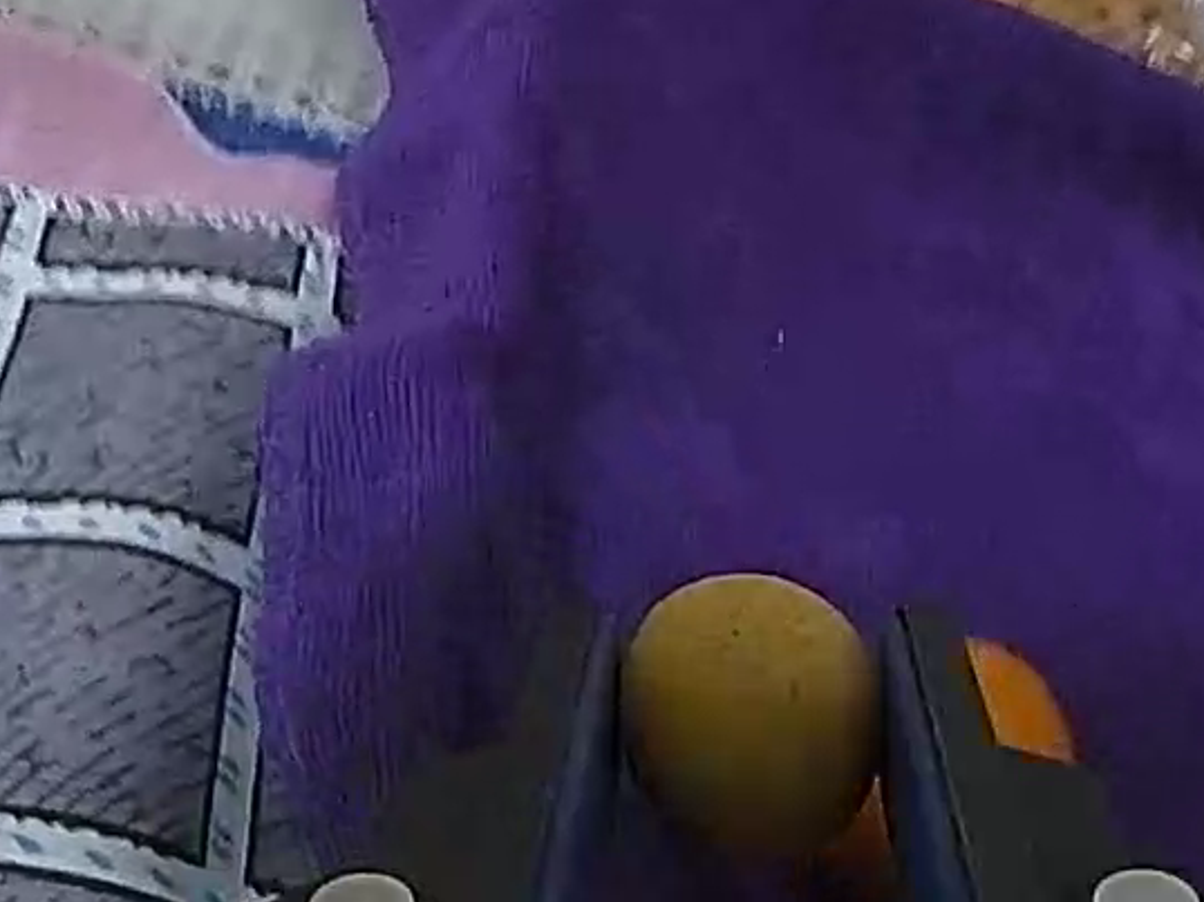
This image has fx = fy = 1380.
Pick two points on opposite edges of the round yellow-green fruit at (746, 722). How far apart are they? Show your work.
Real size ≈ 2.3 cm
Opposite edges: (717, 844), (780, 581)
Apparent size = √((780 - 717)² + (844 - 581)²) = 270 px
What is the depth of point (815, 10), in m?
0.240
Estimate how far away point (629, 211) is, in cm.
20.4
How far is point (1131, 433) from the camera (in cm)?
23.5
